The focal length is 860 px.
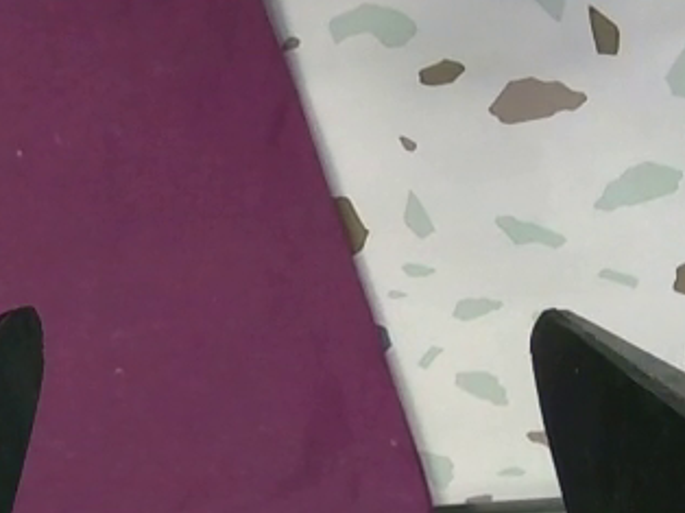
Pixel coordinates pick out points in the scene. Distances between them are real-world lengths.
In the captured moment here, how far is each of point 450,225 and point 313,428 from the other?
0.10 metres

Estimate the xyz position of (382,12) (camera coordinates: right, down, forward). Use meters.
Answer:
(0.009, -0.055, 0.191)

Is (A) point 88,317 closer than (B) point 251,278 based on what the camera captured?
No

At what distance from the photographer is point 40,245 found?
9.87 inches

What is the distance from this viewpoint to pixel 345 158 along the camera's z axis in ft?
0.72

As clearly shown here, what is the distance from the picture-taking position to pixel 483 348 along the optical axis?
0.26 meters

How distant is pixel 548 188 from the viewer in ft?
0.71

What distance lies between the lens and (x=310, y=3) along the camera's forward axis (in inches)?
7.55

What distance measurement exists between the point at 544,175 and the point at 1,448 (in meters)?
0.14

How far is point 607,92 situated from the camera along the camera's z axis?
198mm

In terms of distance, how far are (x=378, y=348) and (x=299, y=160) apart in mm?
71

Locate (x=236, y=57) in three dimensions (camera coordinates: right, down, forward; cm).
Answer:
(-2.5, -4.7, 20.1)

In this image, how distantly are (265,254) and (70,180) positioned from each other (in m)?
0.06

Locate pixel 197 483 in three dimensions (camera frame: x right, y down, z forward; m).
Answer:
(-0.055, 0.085, 0.324)

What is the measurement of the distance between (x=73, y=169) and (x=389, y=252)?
0.09m

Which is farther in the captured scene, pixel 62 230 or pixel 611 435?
pixel 62 230

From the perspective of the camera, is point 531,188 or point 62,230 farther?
point 62,230

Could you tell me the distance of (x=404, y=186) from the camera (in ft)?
0.73

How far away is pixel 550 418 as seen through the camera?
14.3cm

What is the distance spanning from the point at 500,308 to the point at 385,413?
0.06 metres

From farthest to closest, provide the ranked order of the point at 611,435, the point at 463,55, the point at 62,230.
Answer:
the point at 62,230, the point at 463,55, the point at 611,435

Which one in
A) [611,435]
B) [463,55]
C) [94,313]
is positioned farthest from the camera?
[94,313]

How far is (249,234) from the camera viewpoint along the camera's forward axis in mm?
238
